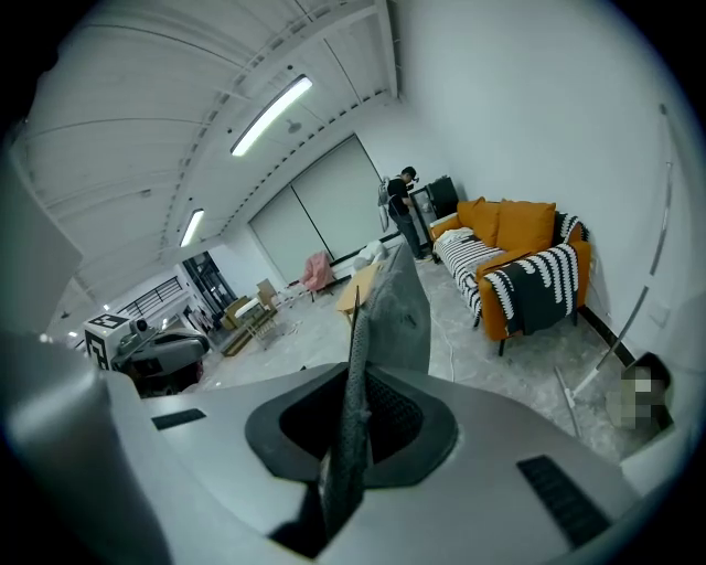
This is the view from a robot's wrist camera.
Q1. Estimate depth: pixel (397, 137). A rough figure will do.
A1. About 2.2 m

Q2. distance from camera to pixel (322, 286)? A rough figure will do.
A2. About 3.4 m

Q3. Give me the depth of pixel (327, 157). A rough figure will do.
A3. About 2.8 m

